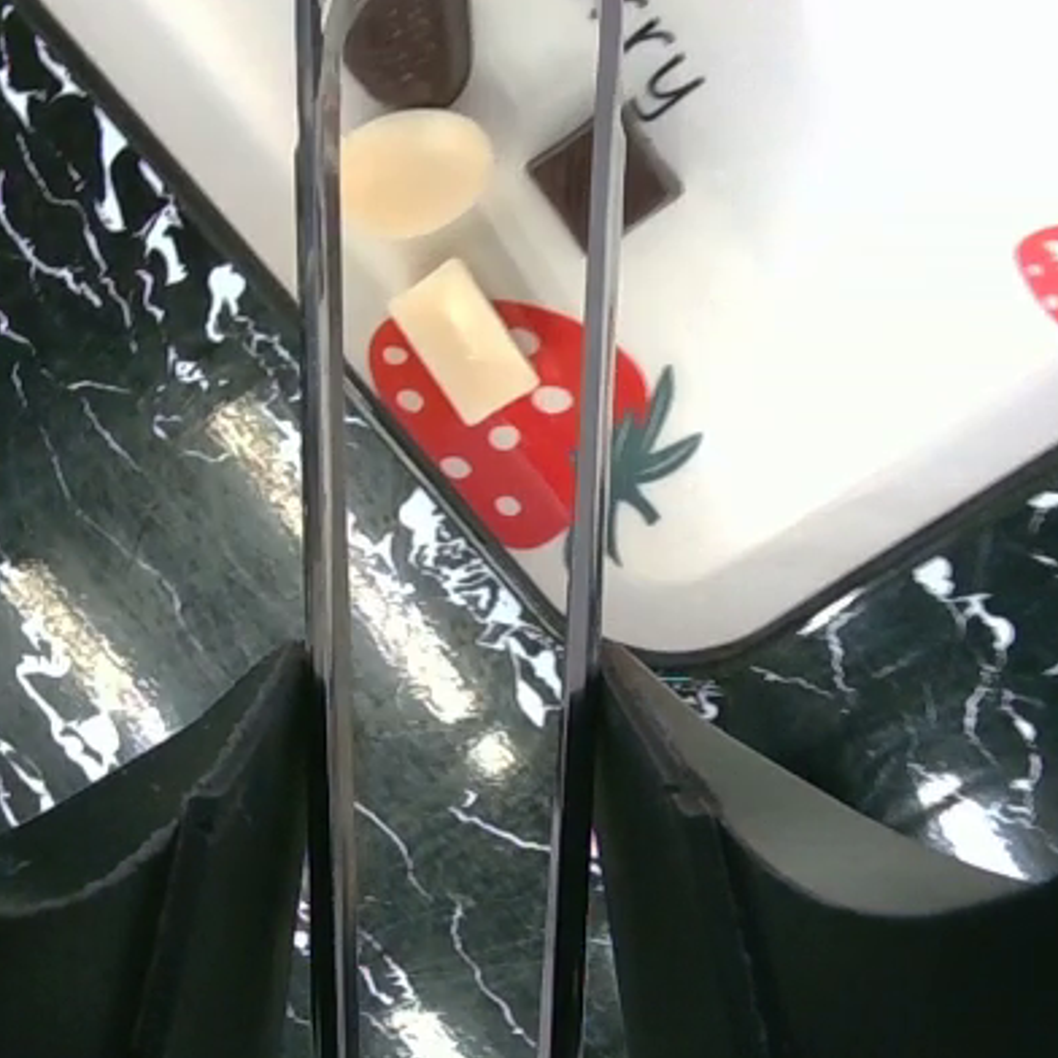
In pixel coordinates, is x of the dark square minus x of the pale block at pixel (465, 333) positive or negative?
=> positive
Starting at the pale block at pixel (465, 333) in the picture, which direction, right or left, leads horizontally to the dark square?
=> right
